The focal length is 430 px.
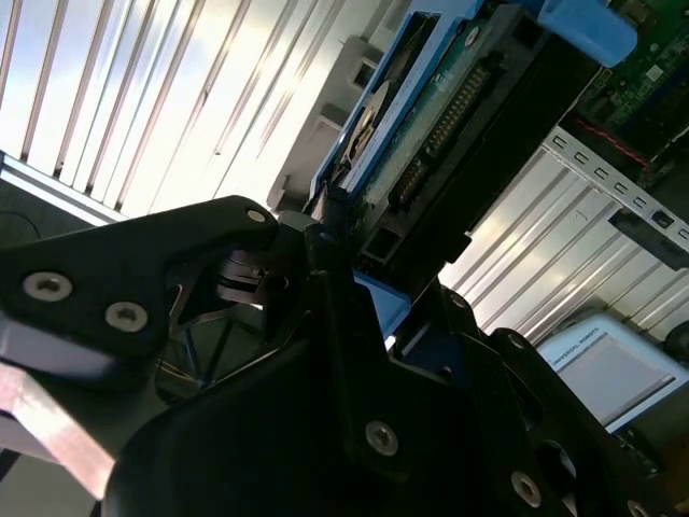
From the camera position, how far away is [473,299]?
600mm

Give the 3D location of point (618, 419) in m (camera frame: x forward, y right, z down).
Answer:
(0.681, 0.445, 0.265)

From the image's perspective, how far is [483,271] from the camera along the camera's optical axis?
1.894 ft

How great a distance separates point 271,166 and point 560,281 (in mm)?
415

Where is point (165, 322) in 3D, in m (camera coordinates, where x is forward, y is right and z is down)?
(0.074, -0.031, 0.012)

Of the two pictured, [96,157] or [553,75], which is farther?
[96,157]

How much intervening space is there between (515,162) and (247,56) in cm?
41.7

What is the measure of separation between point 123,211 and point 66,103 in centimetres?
13.9

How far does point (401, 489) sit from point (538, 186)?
51.6 centimetres

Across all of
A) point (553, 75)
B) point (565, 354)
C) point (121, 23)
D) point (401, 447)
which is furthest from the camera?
point (565, 354)

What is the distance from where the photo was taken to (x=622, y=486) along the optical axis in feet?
0.28

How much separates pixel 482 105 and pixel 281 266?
67 mm

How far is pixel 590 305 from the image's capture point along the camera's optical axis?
1.967ft

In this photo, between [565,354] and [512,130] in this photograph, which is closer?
[512,130]

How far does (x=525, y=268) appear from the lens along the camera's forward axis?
57.2 cm

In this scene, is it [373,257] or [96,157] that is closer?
[373,257]

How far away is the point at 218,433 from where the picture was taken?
63 millimetres

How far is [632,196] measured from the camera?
33.4 centimetres

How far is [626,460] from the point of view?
0.10m

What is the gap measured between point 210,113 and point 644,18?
45.3 centimetres

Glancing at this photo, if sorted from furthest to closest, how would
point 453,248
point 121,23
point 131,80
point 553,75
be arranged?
point 131,80, point 121,23, point 453,248, point 553,75

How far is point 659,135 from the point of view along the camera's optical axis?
16.13 inches

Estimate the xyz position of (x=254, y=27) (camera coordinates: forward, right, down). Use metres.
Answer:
(0.438, -0.091, -0.236)
